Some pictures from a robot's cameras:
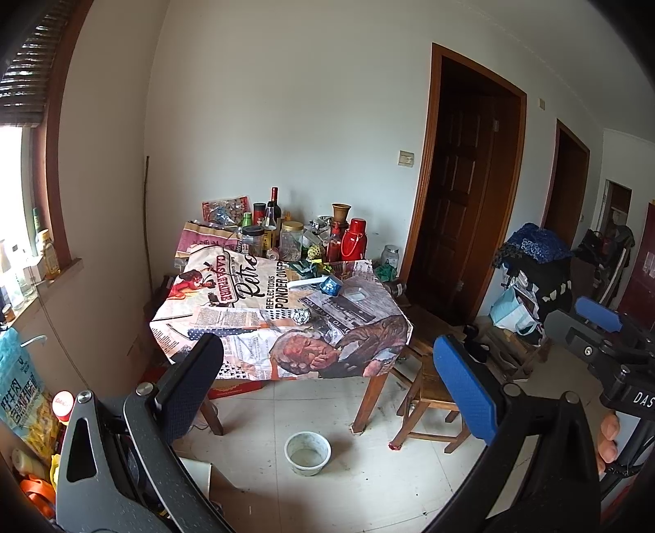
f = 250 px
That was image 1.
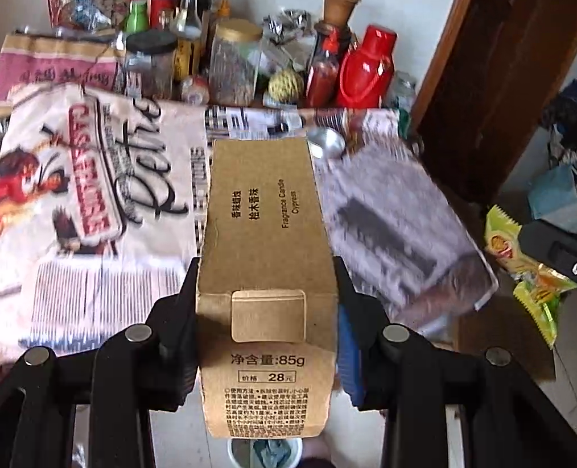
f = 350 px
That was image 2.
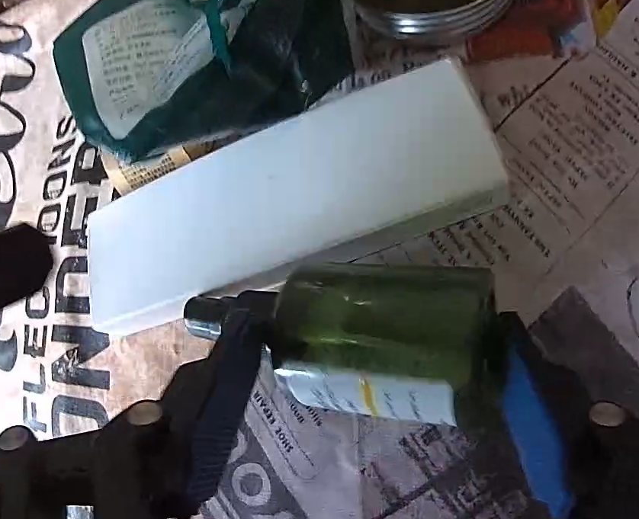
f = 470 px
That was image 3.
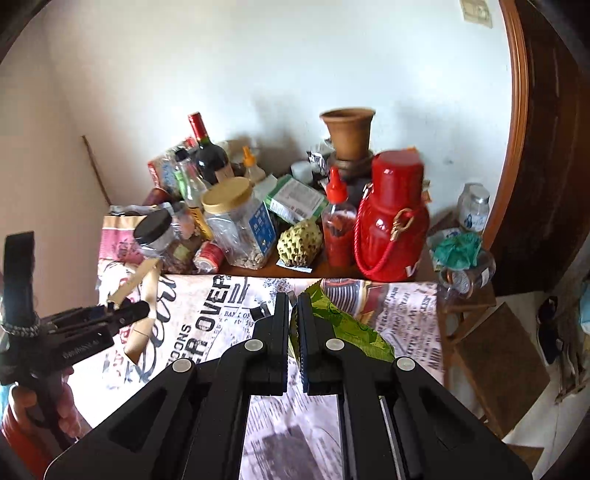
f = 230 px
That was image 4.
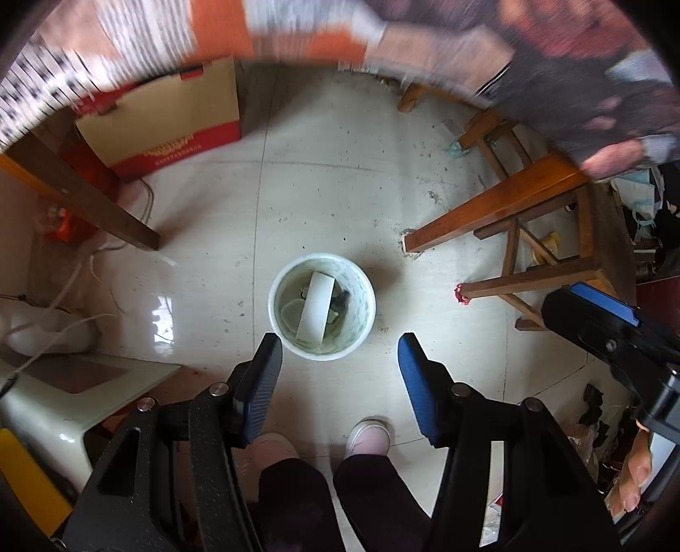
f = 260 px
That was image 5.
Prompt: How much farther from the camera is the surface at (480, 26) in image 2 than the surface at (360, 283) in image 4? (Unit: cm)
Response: 111.3 centimeters

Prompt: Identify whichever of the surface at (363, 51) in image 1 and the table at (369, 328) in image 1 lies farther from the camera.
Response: The surface at (363, 51) in image 1

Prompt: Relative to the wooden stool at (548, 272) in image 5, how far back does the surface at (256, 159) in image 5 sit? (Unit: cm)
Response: 22.7 centimeters

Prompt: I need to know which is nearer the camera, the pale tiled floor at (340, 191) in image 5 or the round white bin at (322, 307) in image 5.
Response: The round white bin

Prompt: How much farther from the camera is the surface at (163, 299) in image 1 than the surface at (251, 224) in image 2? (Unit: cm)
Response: 103.0 centimeters

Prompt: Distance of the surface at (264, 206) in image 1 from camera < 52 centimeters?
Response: No

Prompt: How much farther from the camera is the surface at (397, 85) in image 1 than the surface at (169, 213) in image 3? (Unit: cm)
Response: 89.4 centimeters

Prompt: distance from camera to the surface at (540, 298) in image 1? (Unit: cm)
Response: 119.2 centimeters

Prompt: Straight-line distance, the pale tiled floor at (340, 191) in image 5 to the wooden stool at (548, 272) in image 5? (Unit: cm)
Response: 53.2 centimeters

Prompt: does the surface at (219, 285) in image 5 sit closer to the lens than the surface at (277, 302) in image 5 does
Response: No

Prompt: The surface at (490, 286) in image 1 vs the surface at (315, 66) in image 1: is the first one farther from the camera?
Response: Yes

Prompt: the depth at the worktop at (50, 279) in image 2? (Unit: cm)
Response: 34.1 centimeters

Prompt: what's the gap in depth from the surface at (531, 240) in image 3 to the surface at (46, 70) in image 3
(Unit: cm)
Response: 12.8 centimeters

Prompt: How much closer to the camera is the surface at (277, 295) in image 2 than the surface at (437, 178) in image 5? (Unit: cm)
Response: 65.3 centimeters

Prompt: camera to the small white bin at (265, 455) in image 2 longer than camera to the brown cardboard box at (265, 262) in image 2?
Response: Yes

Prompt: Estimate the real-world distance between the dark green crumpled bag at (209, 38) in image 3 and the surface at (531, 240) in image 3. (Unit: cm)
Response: 11.9 centimeters

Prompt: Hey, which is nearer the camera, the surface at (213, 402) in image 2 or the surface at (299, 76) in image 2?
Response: The surface at (213, 402) in image 2

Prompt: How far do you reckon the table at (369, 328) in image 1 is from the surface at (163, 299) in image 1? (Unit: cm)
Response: 109.2 centimeters

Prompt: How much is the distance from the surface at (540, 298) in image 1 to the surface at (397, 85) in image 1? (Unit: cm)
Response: 156.1 centimeters

